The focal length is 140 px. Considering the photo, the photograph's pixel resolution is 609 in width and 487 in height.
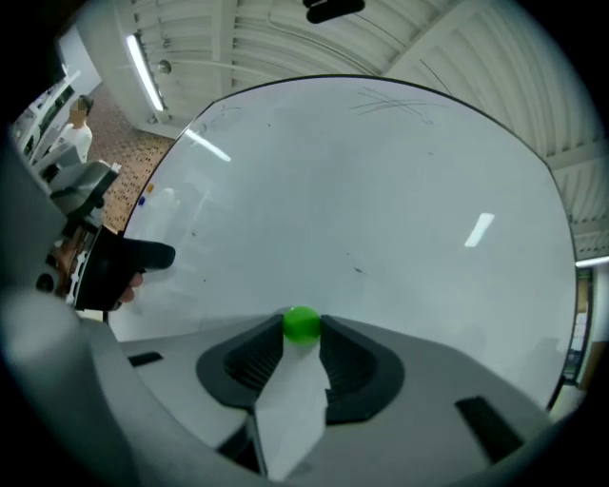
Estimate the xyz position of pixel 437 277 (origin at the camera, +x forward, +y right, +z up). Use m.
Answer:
(0.094, 0.111, -0.029)

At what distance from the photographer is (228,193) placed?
0.547ft

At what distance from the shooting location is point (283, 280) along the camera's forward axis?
0.121m

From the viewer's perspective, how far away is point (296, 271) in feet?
0.396

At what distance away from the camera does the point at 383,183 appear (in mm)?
128

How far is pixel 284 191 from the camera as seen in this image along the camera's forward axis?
0.485ft

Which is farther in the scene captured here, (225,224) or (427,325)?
(225,224)

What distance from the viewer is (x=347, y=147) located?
15.0 centimetres

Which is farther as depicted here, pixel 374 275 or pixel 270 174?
pixel 270 174

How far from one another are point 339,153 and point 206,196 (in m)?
0.187

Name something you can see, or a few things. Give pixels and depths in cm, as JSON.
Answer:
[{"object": "magnet", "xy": [302, 323], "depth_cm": 10.6}]

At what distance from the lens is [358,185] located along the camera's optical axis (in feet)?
0.436

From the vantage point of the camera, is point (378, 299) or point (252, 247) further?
point (252, 247)

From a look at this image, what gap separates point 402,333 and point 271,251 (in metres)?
0.130

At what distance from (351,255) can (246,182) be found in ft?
0.489

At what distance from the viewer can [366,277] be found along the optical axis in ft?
0.354

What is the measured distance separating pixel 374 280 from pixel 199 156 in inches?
14.01

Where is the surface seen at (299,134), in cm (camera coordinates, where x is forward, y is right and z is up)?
(17.4, -0.8, 15.2)
